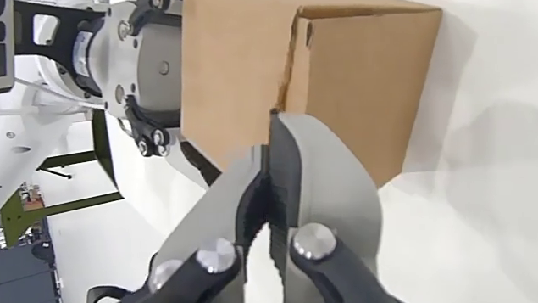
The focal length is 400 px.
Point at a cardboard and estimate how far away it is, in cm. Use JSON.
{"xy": [341, 57], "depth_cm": 13.8}
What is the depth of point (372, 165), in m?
0.177
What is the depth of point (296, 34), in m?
0.132
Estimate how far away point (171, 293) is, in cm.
7.7
